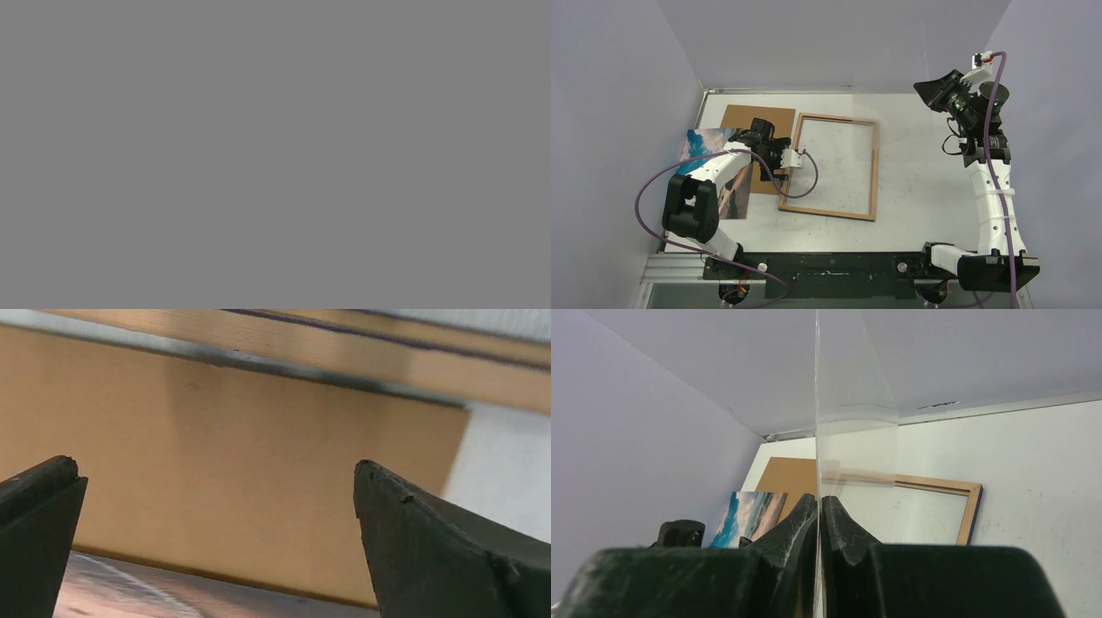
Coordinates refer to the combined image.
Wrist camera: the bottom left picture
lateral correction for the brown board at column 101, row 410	left 0.060 m
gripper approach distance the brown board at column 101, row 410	0.067 m
